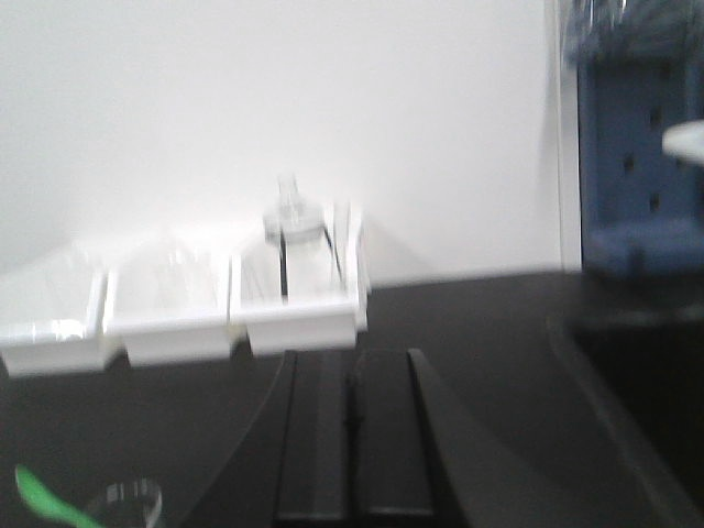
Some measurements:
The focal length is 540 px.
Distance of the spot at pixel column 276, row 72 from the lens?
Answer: The camera is 77.7 cm from the spot at pixel column 276, row 72.
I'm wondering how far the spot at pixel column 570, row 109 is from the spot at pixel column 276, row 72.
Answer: The distance is about 41.1 cm.
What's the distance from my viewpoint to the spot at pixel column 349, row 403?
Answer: The camera is 9.5 cm from the spot at pixel column 349, row 403.
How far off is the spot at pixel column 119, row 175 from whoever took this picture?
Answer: About 83.3 cm from the camera.
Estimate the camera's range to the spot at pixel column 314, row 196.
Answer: Its depth is about 81.6 cm.
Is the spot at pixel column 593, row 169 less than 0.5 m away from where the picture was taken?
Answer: Nope
